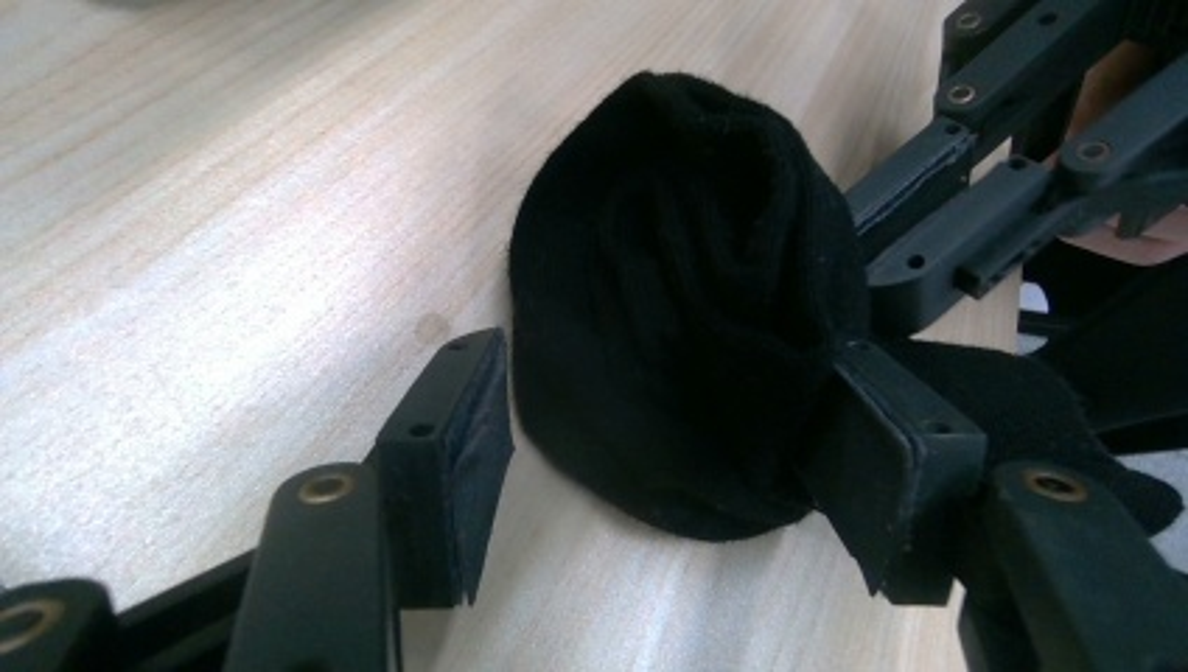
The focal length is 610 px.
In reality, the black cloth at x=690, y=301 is 5 cm wide.
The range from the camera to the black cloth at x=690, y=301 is 8 cm.
